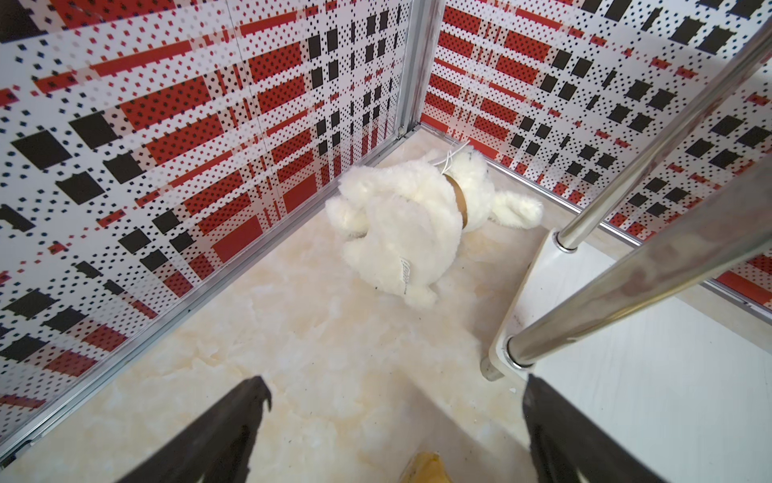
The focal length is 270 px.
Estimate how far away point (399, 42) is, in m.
0.458
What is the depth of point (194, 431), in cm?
7.1
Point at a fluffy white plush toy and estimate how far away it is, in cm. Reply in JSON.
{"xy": [405, 208], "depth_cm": 26.7}
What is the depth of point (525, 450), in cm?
26.8
